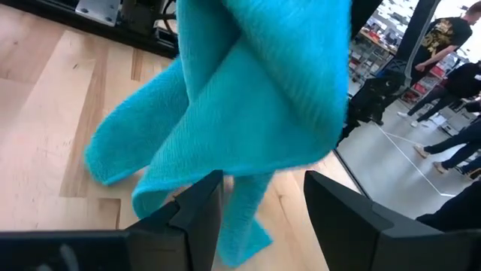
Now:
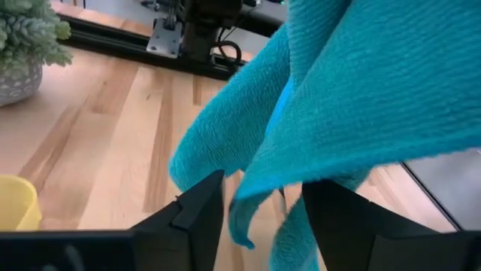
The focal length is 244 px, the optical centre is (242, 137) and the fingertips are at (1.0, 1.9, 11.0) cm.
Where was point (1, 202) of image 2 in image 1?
out of view
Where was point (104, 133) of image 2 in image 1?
[12, 103]
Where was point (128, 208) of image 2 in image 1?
[40, 192]
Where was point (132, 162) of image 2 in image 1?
[50, 139]
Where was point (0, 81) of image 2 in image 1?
out of view
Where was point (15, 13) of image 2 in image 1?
out of view
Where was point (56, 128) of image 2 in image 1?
out of view
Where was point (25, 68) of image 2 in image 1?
out of view
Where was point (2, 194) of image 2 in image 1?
out of view
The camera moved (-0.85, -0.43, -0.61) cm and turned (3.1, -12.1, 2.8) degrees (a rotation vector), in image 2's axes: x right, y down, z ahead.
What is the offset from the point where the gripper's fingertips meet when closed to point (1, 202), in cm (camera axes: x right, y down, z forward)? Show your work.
Match in image 1: out of view, so can't triangulate
Estimated depth ≈ 13.8 cm
Right of the camera ≈ -13.8 cm
Down from the camera ≈ 3.7 cm
From the fingertips = (right, down, depth) - fingertips = (-13.8, 3.7, 13.8) - (1.0, 1.9, 11.0) = (-14.8, 1.8, 2.8) cm
Would closing now pinch that exact spot? no
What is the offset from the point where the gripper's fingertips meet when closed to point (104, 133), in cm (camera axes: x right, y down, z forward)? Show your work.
Match in image 1: (12, 103)
Lens distortion: small, but the point shifts too little to triangulate reliably
Estimated depth ≈ 26.4 cm
Right of the camera = (x - centre x) * depth / focal length = (104 - 242) * 26.4 / 244 = -14.9 cm
Down from the camera = (y - centre y) * depth / focal length = (133 - 137) * 26.4 / 244 = -0.4 cm
From the fingertips = (right, down, depth) - fingertips = (-14.9, -0.4, 26.4) - (1.0, 1.9, 11.0) = (-15.9, -2.3, 15.4) cm
Would closing now pinch that exact spot? no
